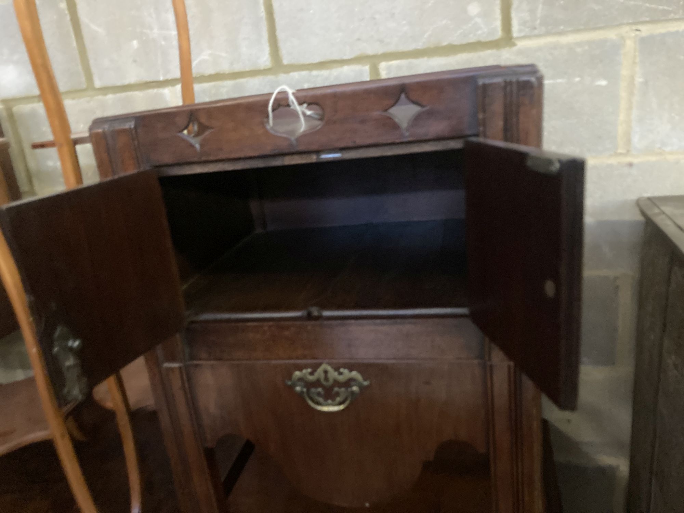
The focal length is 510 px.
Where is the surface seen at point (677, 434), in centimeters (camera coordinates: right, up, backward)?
(50, -26, -75)

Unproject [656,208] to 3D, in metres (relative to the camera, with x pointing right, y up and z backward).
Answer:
(0.53, 0.08, -0.86)

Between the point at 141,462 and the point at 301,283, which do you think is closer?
the point at 301,283

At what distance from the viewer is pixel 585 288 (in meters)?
1.06

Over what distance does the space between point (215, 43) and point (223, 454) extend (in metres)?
0.93

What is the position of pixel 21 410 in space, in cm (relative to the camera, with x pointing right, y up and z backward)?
(-68, -32, -106)

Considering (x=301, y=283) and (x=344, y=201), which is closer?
(x=301, y=283)

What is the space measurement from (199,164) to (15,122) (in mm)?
847

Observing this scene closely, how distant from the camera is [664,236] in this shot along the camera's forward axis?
2.52 ft

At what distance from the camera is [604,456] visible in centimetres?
114

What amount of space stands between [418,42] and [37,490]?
50.1 inches

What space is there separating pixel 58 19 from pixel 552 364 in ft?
4.11

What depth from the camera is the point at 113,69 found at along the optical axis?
1156mm

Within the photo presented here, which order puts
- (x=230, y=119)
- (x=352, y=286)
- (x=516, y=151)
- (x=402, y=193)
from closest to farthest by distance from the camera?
(x=516, y=151), (x=230, y=119), (x=352, y=286), (x=402, y=193)

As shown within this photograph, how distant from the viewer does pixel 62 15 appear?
1.14 metres

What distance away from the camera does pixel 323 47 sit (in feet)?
3.46

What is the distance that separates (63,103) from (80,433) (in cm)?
76

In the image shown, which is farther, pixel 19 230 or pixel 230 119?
pixel 230 119

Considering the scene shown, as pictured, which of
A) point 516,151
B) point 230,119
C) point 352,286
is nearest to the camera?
point 516,151

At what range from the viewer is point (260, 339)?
743 mm

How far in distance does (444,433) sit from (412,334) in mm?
158

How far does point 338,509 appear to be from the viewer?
101 cm

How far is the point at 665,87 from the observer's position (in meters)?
0.93
